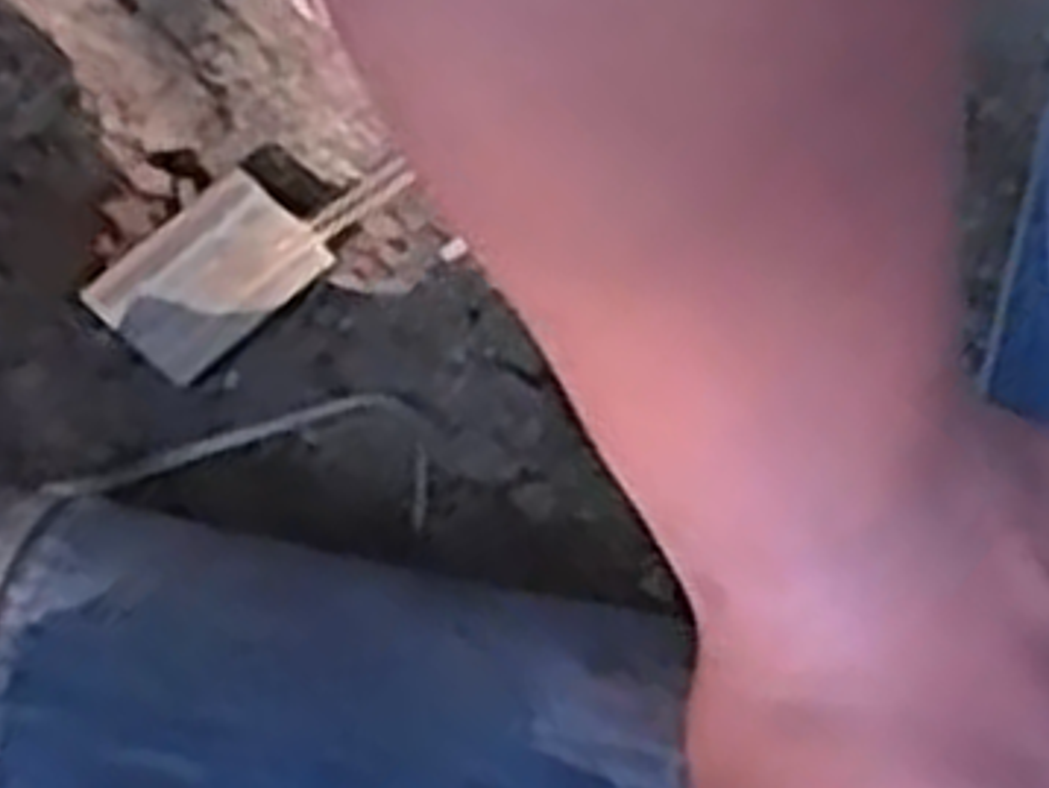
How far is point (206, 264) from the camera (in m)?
0.542
